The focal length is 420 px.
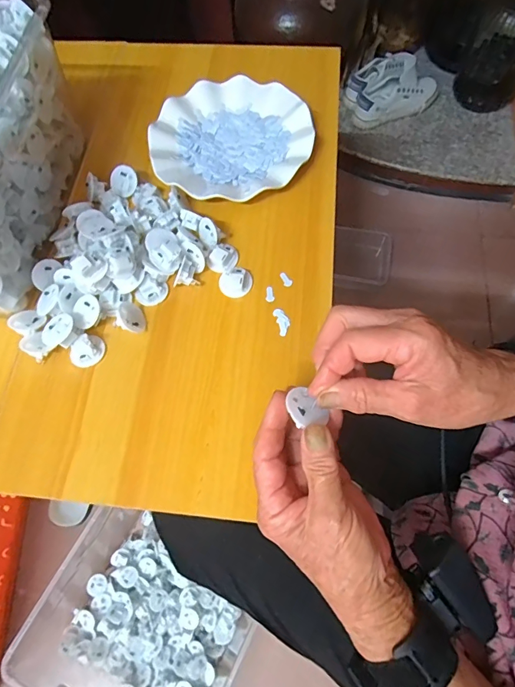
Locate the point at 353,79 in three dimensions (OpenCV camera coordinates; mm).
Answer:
(258, -711, 1124)

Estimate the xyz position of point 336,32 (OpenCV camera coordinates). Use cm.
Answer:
(19.3, -76.6, 102.4)

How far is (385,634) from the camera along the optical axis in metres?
0.258

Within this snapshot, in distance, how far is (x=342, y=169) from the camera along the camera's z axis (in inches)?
45.11

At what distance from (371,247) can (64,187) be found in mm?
737

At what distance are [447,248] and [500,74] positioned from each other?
1.464 feet

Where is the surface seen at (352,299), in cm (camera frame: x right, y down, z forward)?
(23.0, -10.7, 101.2)

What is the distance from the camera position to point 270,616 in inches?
14.55

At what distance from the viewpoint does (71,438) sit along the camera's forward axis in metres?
0.371

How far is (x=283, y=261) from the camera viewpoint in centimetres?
42.9

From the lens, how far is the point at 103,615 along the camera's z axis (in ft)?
2.343

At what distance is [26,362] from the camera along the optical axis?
398mm

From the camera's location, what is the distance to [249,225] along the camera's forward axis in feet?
1.474

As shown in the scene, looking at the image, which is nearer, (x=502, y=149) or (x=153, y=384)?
(x=153, y=384)

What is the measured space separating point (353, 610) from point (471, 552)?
0.114m

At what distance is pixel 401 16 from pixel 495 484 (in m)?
1.419

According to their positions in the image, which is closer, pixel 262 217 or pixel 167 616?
pixel 262 217

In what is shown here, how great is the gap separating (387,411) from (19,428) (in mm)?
317

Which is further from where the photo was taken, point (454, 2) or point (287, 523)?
point (454, 2)

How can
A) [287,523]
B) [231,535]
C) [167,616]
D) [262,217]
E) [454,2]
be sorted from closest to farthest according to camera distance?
1. [287,523]
2. [231,535]
3. [262,217]
4. [167,616]
5. [454,2]

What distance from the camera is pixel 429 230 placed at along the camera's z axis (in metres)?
1.071

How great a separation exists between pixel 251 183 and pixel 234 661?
75.5 cm

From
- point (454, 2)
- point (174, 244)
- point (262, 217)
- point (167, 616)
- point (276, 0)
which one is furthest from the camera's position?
point (454, 2)
